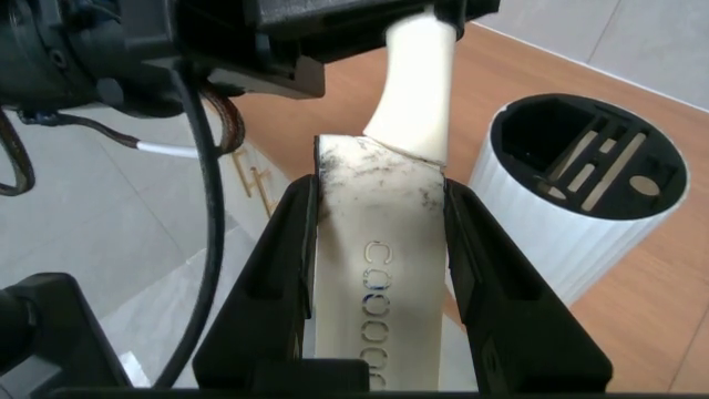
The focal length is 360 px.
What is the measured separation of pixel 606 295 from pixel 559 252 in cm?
22.6

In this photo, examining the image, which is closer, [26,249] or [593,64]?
[593,64]

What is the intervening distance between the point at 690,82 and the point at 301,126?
0.68m

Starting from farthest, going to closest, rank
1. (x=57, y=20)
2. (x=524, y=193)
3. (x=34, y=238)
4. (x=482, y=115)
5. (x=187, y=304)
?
(x=187, y=304), (x=34, y=238), (x=482, y=115), (x=524, y=193), (x=57, y=20)

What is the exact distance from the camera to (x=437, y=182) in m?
0.14

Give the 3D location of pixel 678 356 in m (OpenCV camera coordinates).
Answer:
(0.345, 0.164, 0.383)

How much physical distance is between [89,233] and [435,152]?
123.2cm

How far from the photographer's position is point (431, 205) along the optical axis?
0.14 m

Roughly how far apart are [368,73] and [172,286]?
44.98 inches

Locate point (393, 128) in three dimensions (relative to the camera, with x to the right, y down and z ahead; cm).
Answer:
(1.6, -2.9, 14.4)

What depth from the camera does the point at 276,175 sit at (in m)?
0.61

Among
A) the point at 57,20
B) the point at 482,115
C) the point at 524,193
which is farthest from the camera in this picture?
the point at 482,115

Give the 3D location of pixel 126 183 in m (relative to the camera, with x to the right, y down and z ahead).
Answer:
(-0.654, -0.051, 1.048)

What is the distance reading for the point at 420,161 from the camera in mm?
144

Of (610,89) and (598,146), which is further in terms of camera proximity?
(610,89)

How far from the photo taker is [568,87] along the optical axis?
2.296 feet

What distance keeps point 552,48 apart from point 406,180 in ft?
2.58

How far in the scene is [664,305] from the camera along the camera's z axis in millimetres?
420

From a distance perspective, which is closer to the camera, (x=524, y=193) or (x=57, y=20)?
(x=57, y=20)

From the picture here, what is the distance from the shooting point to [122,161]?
1.00 metres

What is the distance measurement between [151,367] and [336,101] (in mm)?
1165

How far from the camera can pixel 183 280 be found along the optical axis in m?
1.42

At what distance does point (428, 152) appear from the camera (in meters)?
0.14
